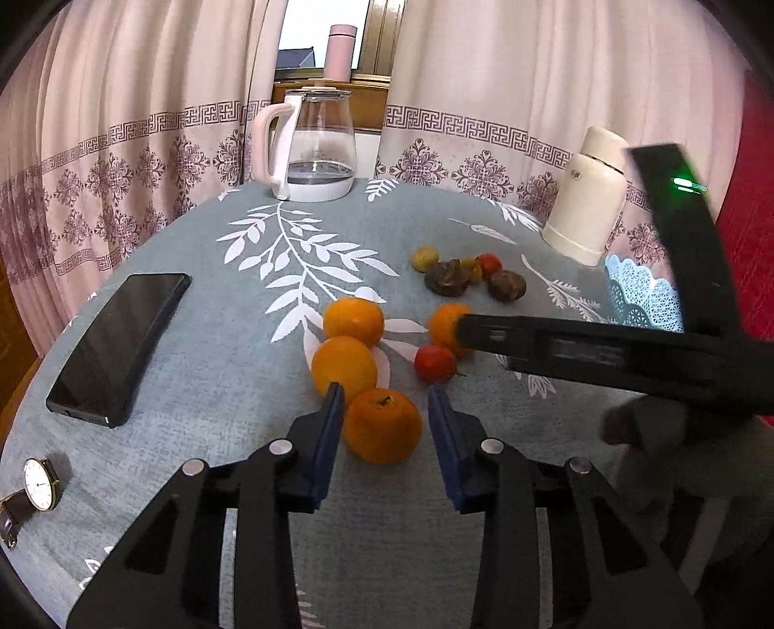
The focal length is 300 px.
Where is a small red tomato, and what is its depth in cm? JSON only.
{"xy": [434, 363], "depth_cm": 18.4}
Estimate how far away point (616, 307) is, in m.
0.272
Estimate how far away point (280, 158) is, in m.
0.392
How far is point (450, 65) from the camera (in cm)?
44.9
